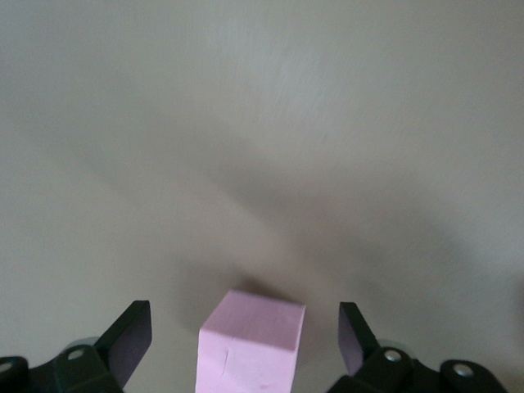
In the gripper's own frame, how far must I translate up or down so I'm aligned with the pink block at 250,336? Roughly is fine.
3 centimeters down
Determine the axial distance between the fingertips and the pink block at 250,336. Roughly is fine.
4 centimeters
